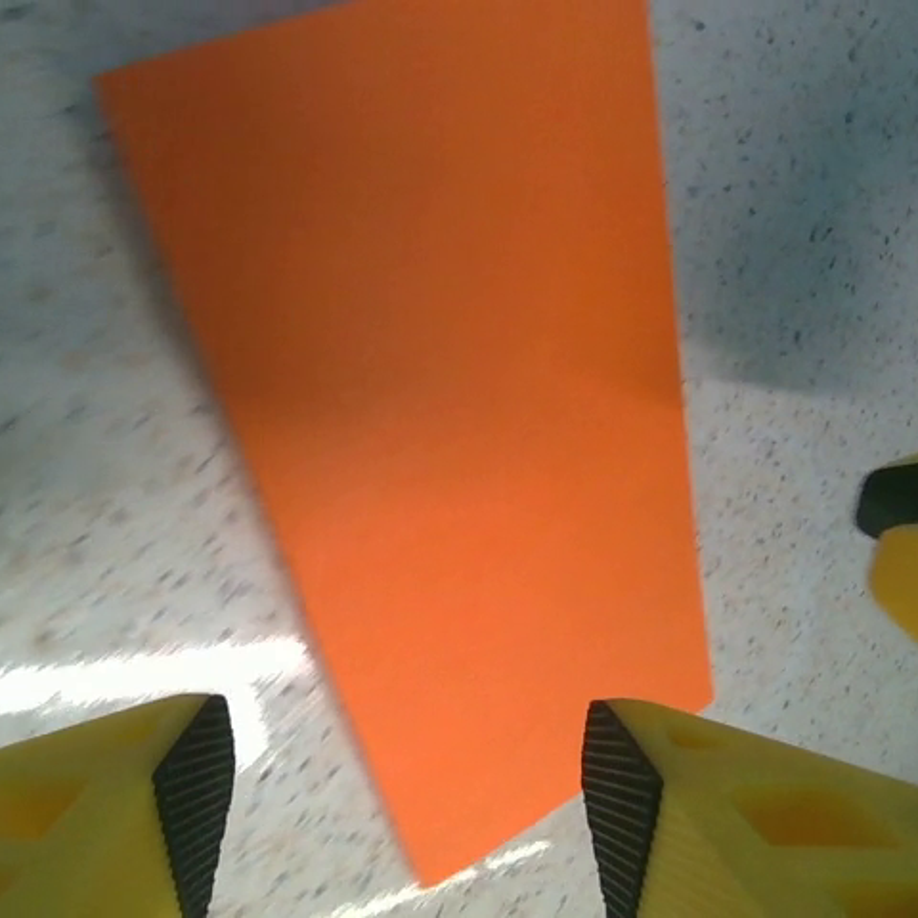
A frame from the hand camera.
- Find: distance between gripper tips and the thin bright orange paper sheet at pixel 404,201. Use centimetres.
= 9.9
